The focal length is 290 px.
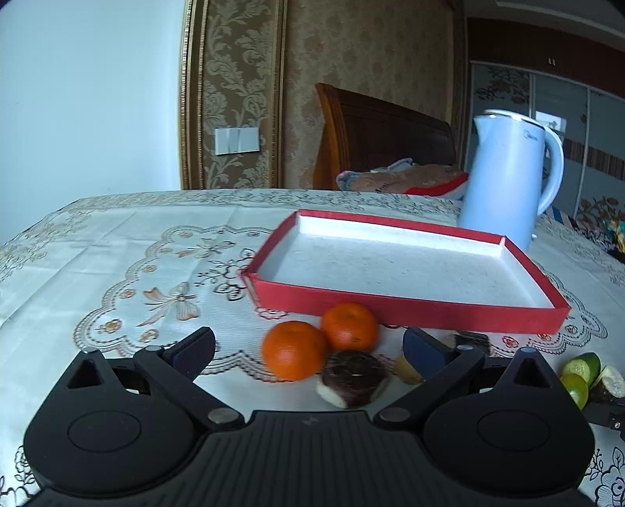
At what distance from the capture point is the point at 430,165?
64.86 inches

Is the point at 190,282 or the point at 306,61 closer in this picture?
the point at 190,282

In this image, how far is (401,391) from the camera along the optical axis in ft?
0.582

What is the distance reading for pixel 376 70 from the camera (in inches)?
55.23

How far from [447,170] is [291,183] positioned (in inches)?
43.82

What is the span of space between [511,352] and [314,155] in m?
1.231

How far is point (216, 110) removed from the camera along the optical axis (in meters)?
0.832

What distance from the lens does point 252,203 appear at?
540mm

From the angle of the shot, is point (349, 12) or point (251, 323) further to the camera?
point (349, 12)

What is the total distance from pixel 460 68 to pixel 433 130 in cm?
113.3

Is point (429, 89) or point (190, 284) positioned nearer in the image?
point (190, 284)

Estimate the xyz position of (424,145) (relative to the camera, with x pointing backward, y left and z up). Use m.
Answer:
(-1.864, -0.824, 0.817)

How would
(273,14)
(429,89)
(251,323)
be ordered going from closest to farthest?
(251,323) < (273,14) < (429,89)

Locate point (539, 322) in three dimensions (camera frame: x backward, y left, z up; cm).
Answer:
(-21.4, -22.3, -6.1)

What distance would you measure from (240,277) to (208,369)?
0.279 feet

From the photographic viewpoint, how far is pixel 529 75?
218.6cm

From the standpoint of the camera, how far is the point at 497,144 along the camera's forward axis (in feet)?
1.237

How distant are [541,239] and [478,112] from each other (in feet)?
11.205

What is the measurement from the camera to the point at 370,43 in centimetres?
129.4

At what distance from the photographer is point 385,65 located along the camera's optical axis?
1449mm

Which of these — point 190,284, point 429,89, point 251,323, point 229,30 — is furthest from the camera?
point 429,89

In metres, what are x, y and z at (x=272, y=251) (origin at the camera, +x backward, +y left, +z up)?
(-0.314, 0.039, 0.009)

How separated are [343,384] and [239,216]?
0.371 m
